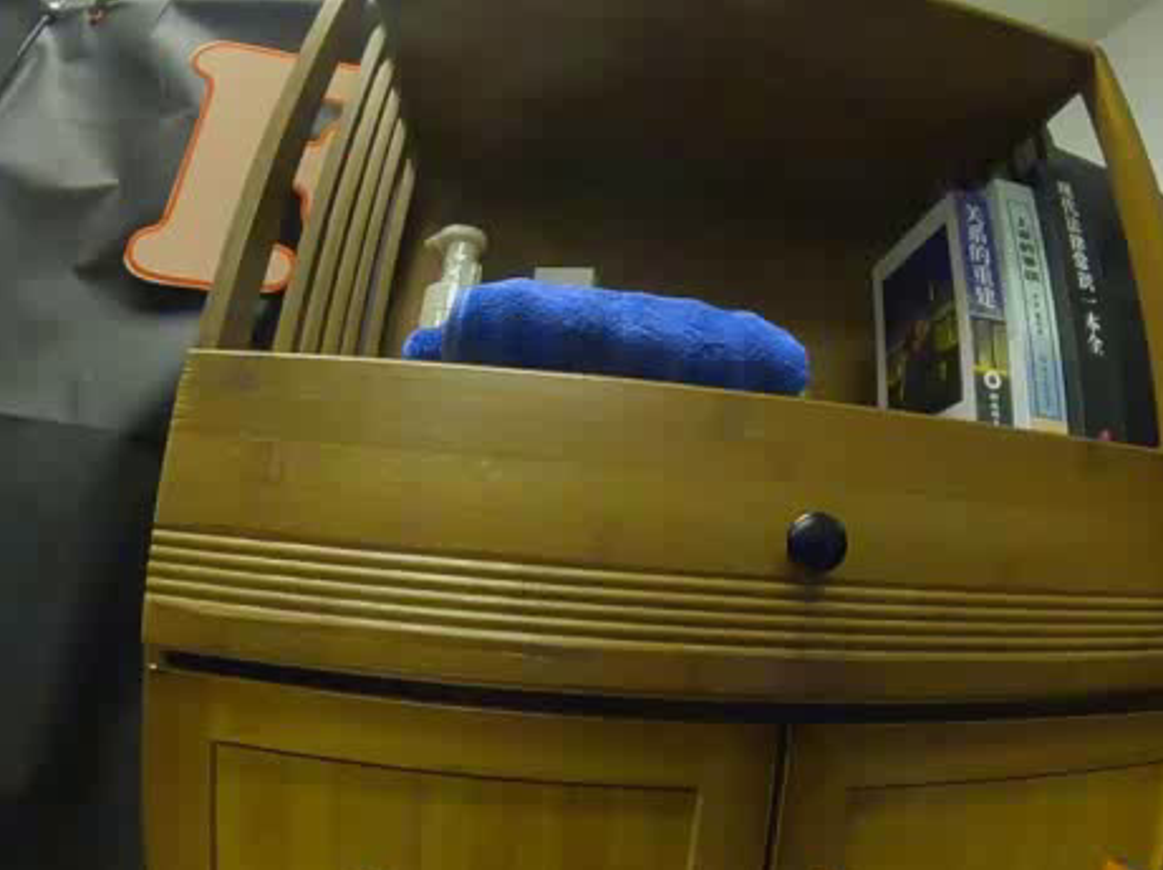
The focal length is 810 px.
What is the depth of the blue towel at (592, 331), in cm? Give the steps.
Physical span ≈ 17.5 cm
Edges: (449, 317), (803, 352)
Span in pixels = √((803 − 449)² + (352 − 317)²) = 356 px
Depth = focal length × physical span ÷ span in pixels = 810 × 17.5 ÷ 356 = 39.8 cm
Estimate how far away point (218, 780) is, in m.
0.29
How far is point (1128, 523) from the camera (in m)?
0.34
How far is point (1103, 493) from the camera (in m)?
0.34
